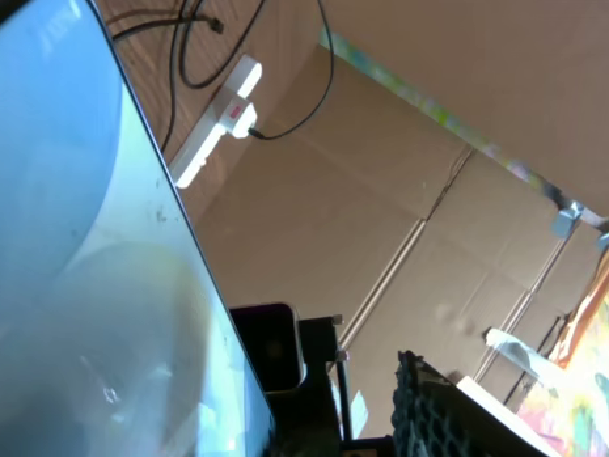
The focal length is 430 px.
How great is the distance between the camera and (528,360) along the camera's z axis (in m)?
1.025

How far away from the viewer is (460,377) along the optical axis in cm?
101.9

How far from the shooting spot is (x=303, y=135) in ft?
3.268

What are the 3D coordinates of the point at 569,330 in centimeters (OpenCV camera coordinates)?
(63.2, 24.5, 102.8)

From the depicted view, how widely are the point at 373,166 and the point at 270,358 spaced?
2.780 ft

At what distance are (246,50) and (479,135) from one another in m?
0.629

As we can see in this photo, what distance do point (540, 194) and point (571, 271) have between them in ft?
0.656

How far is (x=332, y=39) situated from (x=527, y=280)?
2.377ft

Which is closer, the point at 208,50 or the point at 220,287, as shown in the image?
the point at 208,50

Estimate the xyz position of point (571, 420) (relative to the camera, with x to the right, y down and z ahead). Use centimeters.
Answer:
(64.3, 46.4, 103.4)

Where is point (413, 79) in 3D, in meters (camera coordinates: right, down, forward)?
(0.233, -0.321, 0.918)

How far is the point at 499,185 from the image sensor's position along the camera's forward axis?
3.346 feet

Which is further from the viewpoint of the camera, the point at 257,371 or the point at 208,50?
the point at 208,50

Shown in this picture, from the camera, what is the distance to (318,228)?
3.275ft

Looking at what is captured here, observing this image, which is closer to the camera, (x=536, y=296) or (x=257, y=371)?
(x=257, y=371)

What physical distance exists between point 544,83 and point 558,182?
357mm

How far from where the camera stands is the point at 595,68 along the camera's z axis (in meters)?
0.619

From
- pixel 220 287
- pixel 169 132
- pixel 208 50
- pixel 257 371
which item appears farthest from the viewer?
pixel 220 287

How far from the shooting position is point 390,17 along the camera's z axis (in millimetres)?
769

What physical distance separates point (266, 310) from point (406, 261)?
0.843m

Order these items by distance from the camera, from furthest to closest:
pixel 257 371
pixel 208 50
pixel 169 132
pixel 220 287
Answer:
pixel 220 287
pixel 169 132
pixel 208 50
pixel 257 371

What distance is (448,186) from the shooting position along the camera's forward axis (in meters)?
1.015

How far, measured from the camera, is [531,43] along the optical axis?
641 millimetres
